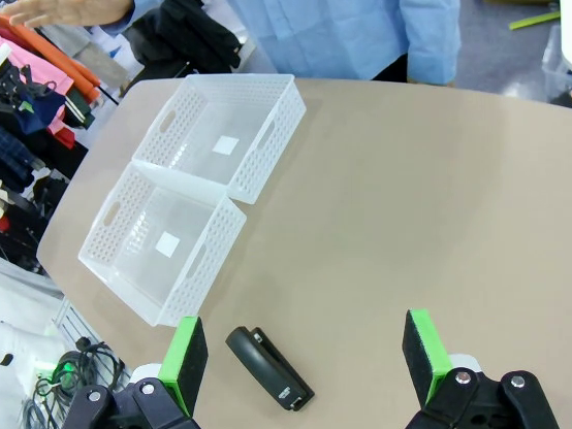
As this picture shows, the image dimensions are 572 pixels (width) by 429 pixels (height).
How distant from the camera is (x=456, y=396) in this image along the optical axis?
0.273 feet

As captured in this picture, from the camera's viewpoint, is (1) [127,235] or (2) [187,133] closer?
(1) [127,235]

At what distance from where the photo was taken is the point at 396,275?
42.2 centimetres

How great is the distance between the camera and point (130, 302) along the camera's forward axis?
51.3 centimetres

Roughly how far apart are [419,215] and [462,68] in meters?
1.55

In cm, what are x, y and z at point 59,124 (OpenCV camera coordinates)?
(-117.7, -46.5, 165.9)

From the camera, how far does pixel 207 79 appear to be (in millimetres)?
697

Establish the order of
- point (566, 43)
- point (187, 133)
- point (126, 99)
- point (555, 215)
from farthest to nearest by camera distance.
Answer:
point (126, 99)
point (187, 133)
point (566, 43)
point (555, 215)

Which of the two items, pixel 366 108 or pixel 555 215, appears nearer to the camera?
pixel 555 215

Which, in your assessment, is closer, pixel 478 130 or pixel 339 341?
pixel 339 341

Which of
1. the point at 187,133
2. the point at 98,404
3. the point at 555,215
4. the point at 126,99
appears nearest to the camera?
the point at 98,404

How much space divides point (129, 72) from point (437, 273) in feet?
11.85

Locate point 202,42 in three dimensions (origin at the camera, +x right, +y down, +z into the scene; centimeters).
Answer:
(-52.4, -106.9, 213.4)

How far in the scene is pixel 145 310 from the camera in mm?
507

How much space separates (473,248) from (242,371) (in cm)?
32.7

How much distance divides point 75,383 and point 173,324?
1.746ft

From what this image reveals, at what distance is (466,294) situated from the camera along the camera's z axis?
0.37 m

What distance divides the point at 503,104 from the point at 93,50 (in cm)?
320.0

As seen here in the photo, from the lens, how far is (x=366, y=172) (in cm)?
50.6

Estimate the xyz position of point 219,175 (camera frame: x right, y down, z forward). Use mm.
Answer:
(-116, -67, 645)

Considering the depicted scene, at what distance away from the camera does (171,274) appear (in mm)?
594

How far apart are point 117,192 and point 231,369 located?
40.5 centimetres

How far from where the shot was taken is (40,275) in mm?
2179
